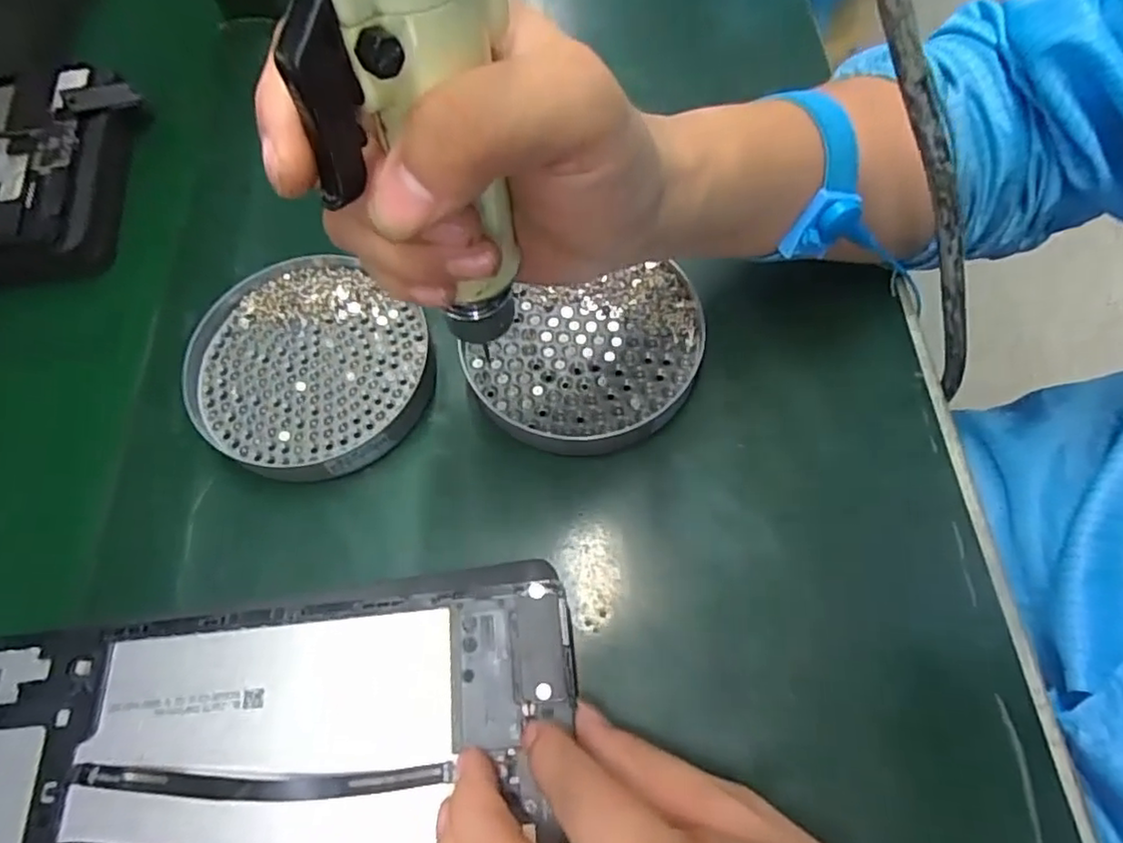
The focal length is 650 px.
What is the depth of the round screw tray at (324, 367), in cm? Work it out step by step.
Endpoints: (181, 372), (436, 370)
Physical size ≈ 12.5 cm
Apparent size = √((436 − 181)² + (372 − 370)²) = 255 px
Distance from the camera = focal length × physical size / apparent size = 650 × 12.5 / 255 = 31.9 cm
